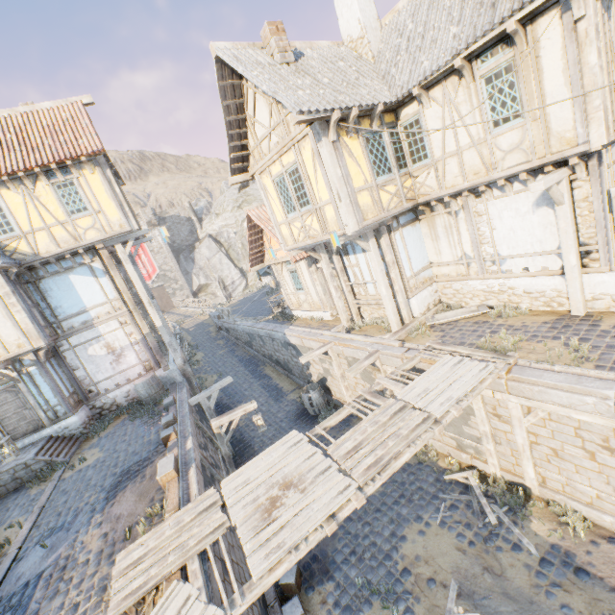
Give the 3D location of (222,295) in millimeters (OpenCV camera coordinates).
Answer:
(-13292, -1877, 48062)

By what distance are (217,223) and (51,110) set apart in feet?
125

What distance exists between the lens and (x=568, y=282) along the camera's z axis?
7.95 meters

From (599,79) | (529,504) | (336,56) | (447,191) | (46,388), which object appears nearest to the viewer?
(599,79)

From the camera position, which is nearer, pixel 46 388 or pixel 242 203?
pixel 46 388

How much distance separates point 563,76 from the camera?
6367 mm

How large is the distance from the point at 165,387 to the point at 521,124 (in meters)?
15.7

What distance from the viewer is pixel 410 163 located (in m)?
9.77

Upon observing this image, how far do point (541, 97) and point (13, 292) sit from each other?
16785 mm

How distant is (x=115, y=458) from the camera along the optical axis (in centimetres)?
982

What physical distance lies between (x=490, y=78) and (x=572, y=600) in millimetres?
10954

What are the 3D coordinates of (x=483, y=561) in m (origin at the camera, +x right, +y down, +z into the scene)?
(3.82, 5.51, 6.66)

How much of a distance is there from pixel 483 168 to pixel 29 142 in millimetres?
16040

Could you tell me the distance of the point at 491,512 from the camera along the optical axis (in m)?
7.33

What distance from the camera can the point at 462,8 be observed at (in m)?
7.61

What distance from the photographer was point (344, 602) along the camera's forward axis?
687 centimetres

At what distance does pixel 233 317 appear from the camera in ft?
79.4

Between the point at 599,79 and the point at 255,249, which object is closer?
the point at 599,79

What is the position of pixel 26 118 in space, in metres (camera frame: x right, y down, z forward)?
(-11.33, -7.61, 12.40)

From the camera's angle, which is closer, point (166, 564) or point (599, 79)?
point (166, 564)

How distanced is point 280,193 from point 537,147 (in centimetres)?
720

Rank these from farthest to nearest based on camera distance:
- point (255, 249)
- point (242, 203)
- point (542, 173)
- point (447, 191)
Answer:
point (242, 203) > point (255, 249) > point (447, 191) > point (542, 173)

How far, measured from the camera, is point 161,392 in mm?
13266
